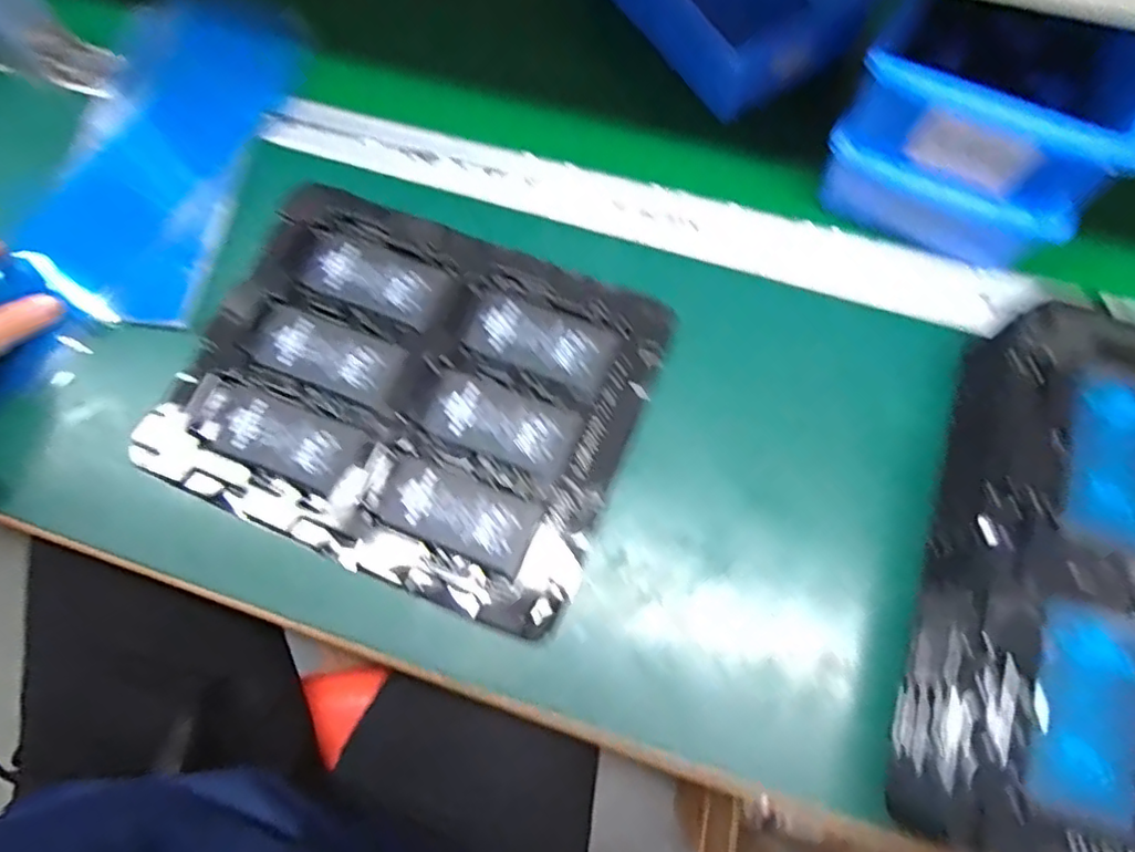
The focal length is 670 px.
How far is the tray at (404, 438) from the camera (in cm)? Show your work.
Edge pixels: (141, 420), (581, 586)
Actual size ≈ 29.3 cm
Apparent size = √((581 − 141)² + (586 − 420)²) = 470 px
Distance = focal length × actual size ÷ apparent size = 670 × 29.3 ÷ 470 = 41.8 cm
